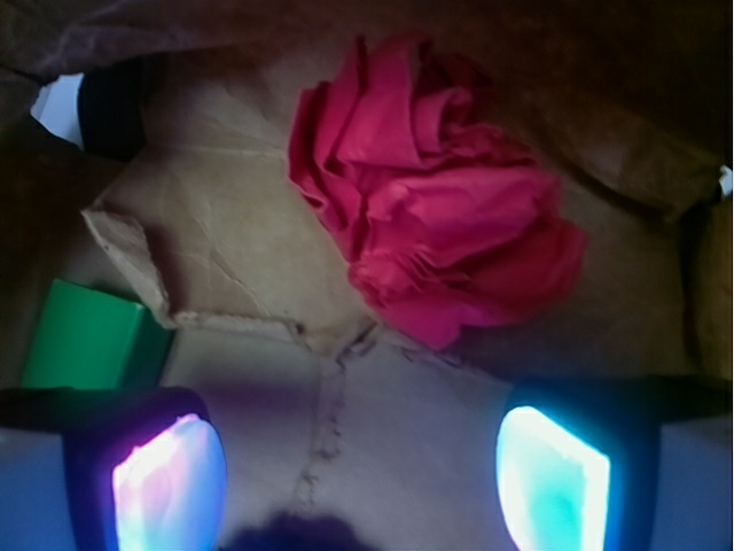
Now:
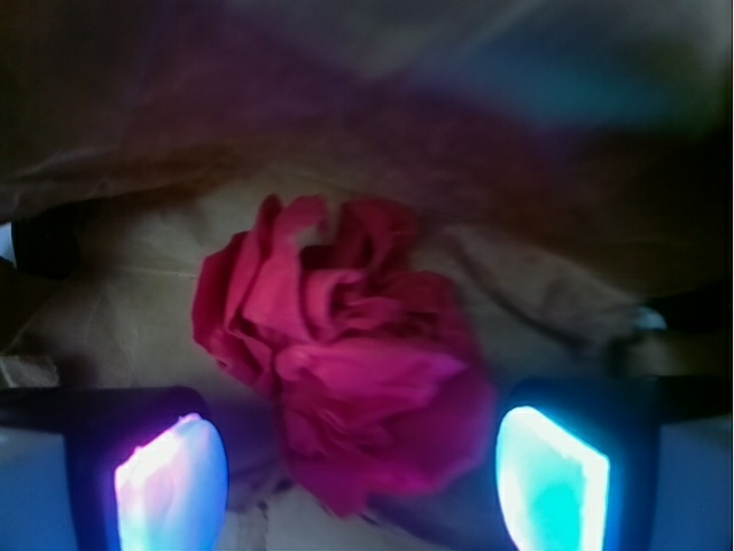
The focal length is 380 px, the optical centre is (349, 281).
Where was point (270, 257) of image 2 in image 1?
[367, 91]
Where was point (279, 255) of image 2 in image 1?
[380, 84]
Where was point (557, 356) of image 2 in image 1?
[631, 228]
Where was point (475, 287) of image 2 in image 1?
[550, 158]
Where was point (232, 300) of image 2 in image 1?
[324, 140]
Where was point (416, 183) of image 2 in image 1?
[500, 36]
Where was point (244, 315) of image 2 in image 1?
[338, 153]
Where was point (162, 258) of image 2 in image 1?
[228, 134]
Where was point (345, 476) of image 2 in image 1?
[440, 309]
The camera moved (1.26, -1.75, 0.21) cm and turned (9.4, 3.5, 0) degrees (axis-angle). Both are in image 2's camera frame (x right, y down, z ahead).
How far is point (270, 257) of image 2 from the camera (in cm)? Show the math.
Match in image 1: (367, 91)
Lens distortion: small
Without the rotation = (367, 91) rotated by (-9.4, -3.5, 0) degrees = (343, 164)
Disparity in y = 164 - 257 = -93 px
Pixels from centre = 164 - 281 = -117 px
Depth = (focal length × move down - pixels from centre × move ahead) / disparity = (380 × (-1.75) - (-117) × 0.21) / (-93) = (-665 - (-24.57)) / (-93) = -640.43 / (-93) = 6.9 cm
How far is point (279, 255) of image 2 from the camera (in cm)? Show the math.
Match in image 1: (380, 84)
Lens distortion: small
Without the rotation = (380, 84) rotated by (-9.4, -3.5, 0) degrees = (355, 158)
Disparity in y = 158 - 255 = -97 px
Pixels from centre = 158 - 281 = -123 px
Depth = (focal length × move down - pixels from centre × move ahead) / disparity = (380 × (-1.75) - (-123) × 0.21) / (-97) = (-665 - (-25.83)) / (-97) = -639.17 / (-97) = 6.6 cm
